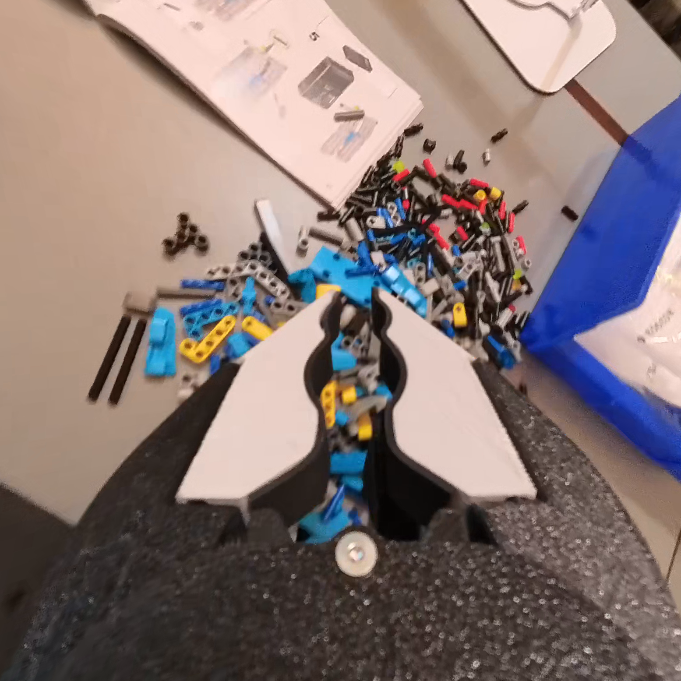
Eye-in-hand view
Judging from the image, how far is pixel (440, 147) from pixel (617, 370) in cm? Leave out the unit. 21.7
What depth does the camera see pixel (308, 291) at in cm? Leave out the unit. 22.3
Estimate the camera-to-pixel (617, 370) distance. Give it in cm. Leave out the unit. 24.5
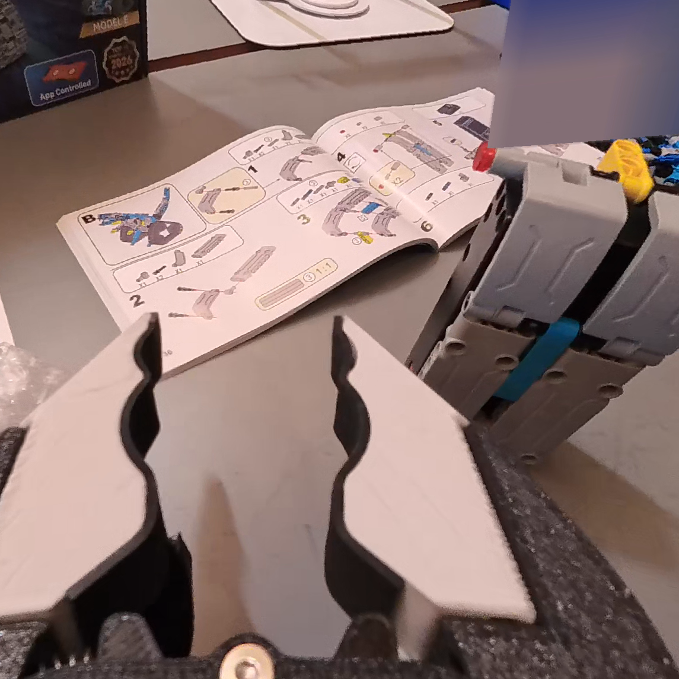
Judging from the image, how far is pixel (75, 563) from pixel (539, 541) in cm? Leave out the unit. 6.7
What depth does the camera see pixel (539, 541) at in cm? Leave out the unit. 7.6
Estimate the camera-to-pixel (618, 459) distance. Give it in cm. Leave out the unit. 22.8
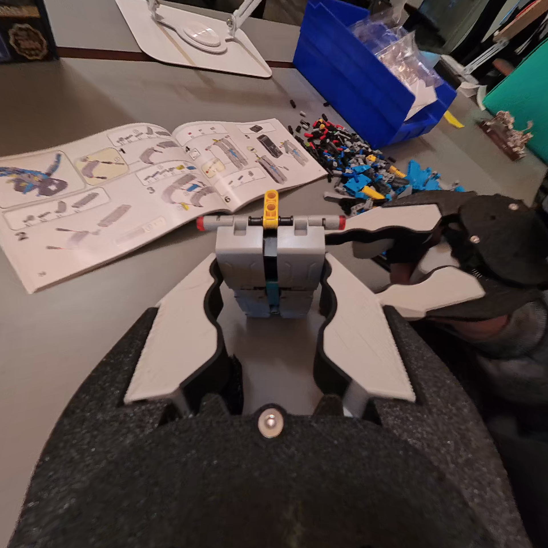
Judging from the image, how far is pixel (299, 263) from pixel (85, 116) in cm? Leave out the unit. 30.0
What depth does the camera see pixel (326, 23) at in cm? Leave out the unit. 40.5
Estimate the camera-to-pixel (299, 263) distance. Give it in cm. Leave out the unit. 12.0
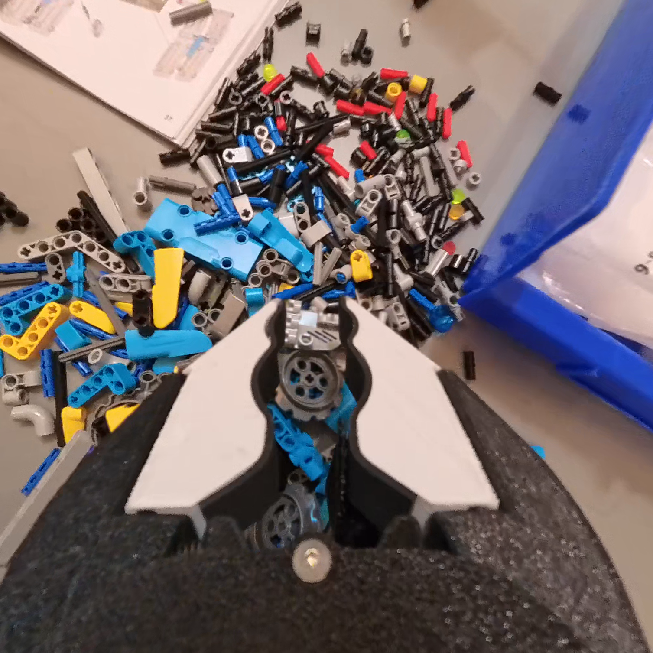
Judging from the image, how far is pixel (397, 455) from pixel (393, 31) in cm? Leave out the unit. 24.6
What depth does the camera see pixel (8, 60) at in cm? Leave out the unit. 18.3
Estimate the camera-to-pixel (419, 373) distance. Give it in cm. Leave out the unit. 9.3
